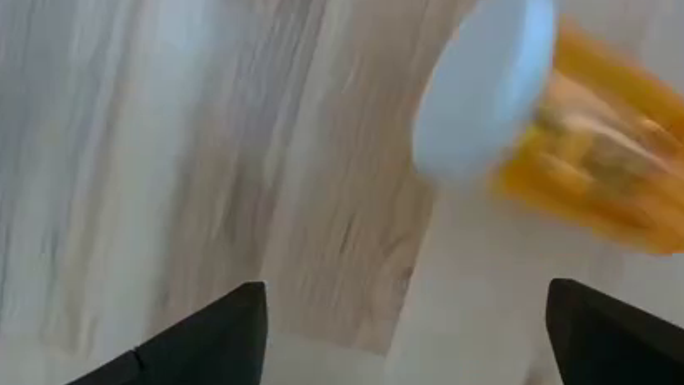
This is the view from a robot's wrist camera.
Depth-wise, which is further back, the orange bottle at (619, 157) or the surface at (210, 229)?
surface at (210, 229)
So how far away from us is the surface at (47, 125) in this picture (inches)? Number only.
6.2
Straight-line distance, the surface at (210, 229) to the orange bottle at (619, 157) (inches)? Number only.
4.4
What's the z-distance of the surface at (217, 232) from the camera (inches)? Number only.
6.3
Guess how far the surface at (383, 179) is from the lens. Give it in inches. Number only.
6.3
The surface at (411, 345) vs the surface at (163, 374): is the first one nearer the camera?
No.
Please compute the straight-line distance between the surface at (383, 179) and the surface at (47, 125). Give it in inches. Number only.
3.8
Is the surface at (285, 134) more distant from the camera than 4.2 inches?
Yes.
